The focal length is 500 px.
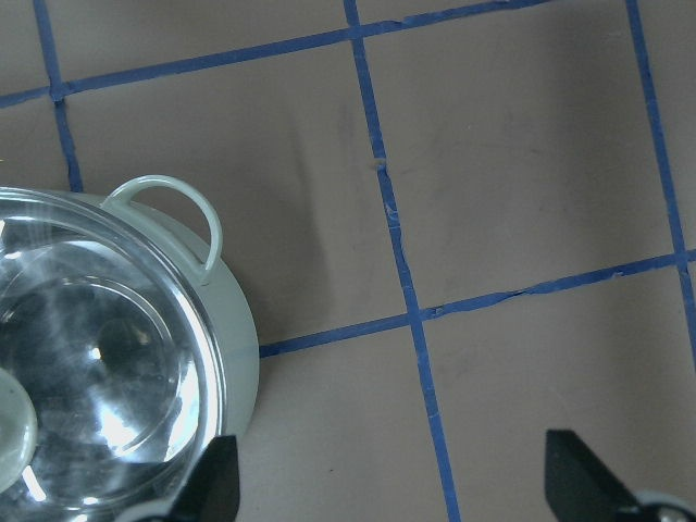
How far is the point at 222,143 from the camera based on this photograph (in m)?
0.40

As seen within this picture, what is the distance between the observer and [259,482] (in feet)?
1.34

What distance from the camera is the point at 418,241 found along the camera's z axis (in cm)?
41.3

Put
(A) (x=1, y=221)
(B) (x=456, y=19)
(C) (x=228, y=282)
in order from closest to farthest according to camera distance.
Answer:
1. (A) (x=1, y=221)
2. (C) (x=228, y=282)
3. (B) (x=456, y=19)

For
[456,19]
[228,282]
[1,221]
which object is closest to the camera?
[1,221]

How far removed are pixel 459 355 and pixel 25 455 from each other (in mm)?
303

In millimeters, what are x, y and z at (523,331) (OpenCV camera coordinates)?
(141, 61, 420)

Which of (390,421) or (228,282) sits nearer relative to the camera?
(228,282)

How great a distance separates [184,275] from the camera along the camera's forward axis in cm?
27.5

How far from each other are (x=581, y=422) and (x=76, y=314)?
407 millimetres

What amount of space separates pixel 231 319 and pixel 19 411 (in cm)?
11.8

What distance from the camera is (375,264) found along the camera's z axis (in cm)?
41.1

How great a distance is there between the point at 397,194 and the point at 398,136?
0.154 ft

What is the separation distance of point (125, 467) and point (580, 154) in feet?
1.39

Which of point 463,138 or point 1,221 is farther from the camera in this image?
point 463,138

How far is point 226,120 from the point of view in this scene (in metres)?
0.40

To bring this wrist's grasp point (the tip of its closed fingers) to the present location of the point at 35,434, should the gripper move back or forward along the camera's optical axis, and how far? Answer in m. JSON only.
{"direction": "forward", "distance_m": 0.081}

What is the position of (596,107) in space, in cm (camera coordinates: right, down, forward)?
(20.2, -12.6, 42.0)

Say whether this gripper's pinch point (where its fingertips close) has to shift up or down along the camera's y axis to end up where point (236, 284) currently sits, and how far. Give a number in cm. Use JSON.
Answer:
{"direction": "up", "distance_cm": 4.0}

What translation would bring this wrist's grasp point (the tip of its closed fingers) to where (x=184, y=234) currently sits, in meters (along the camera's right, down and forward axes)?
(-0.121, -0.075, 0.167)

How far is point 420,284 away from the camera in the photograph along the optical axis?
16.29 inches

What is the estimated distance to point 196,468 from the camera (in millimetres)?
126

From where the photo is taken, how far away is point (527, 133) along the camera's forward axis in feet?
1.37

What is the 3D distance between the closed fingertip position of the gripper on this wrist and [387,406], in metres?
0.26

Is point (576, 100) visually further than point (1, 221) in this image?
Yes

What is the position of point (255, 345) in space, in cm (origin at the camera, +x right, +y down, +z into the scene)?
(-7.2, 6.3, 36.3)

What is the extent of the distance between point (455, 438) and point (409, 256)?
157 millimetres
